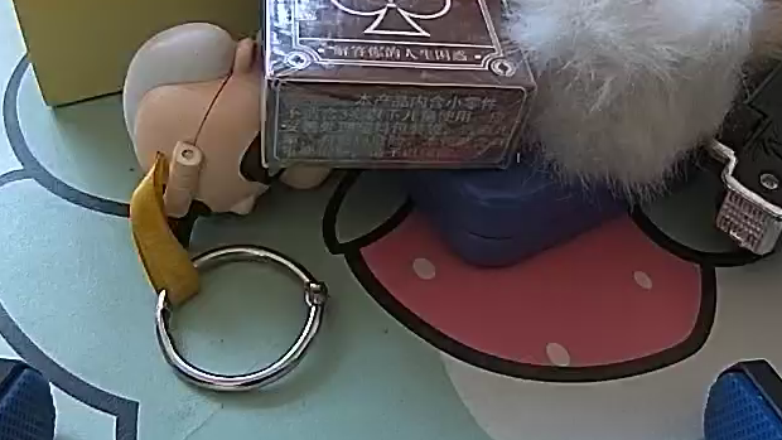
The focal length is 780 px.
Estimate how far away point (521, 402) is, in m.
0.117
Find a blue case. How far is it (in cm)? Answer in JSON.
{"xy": [507, 220], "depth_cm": 12.9}
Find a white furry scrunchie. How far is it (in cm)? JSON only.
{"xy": [621, 49], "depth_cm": 10.9}
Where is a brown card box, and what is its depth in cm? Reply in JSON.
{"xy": [381, 37], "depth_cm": 11.3}
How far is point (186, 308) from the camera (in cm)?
13.0
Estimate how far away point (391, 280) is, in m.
0.135
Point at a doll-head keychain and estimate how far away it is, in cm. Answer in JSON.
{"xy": [192, 100], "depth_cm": 12.6}
